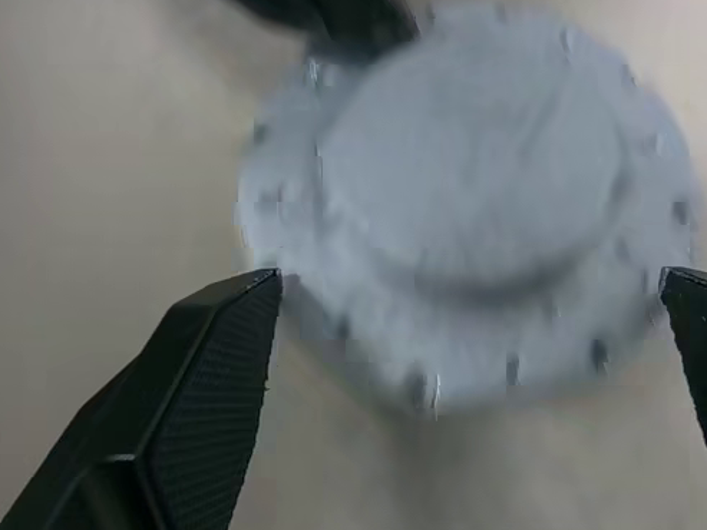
Q1. Any idea how wide the lid at pixel (478, 168) is in millimeters? Not visible? Then just say "skip".
A1. ~82 millimeters.

